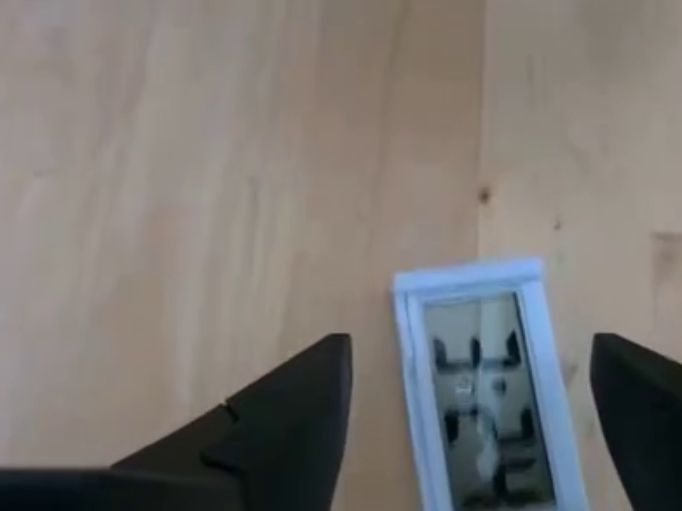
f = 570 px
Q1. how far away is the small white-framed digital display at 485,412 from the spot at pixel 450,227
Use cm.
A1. 4.3 cm

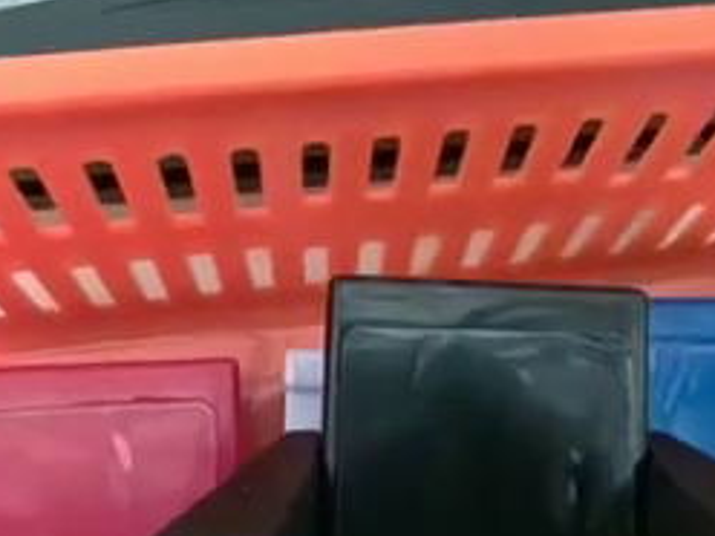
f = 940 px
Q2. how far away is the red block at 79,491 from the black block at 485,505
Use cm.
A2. 4.9 cm

